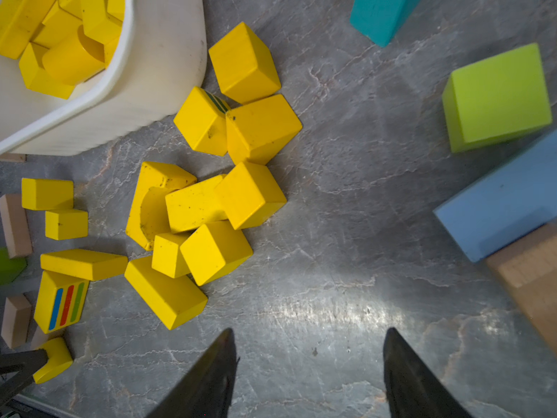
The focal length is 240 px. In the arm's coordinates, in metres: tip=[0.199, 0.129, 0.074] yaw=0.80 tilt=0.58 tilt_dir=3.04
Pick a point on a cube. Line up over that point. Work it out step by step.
Cube: at (216, 250)
Where the gripper would land: (346, 291)
Gap right in the picture ≈ -0.078 m
Gap up in the picture ≈ 0.023 m
Picture right, in the arm's axes = (cos(yaw), sin(yaw)) = (cos(0.80), sin(0.80)) = (0.697, 0.717)
Picture up, in the arm's axes = (-sin(yaw), cos(yaw)) = (-0.717, 0.697)
Move = gap right × picture right + gap up × picture up = -0.078 × (0.697, 0.717) + 0.023 × (-0.717, 0.697) = (-0.071, -0.040) m
New position = tip + move = (0.199, 0.129) + (-0.071, -0.040) = (0.128, 0.089) m
Length of the move = √((-0.071)² + (-0.040)²) = 0.081 m
Already lined up (within 0.02 m)? 0.081 ≥ 0.02, so no
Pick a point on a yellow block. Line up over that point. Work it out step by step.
Yellow block: at (247, 76)
Where the gripper would land: (346, 291)
Gap right in the picture ≈ -0.053 m
Gap up in the picture ≈ 0.122 m
Picture right, in the arm's axes = (cos(yaw), sin(yaw)) = (cos(0.80), sin(0.80)) = (0.697, 0.717)
Picture up, in the arm's axes = (-sin(yaw), cos(yaw)) = (-0.717, 0.697)
Move = gap right × picture right + gap up × picture up = -0.053 × (0.697, 0.717) + 0.122 × (-0.717, 0.697) = (-0.124, 0.047) m
New position = tip + move = (0.199, 0.129) + (-0.124, 0.047) = (0.075, 0.176) m
Length of the move = √((-0.124)² + 0.047²) = 0.133 m
Already lined up (within 0.02 m)? 0.133 ≥ 0.02, so no
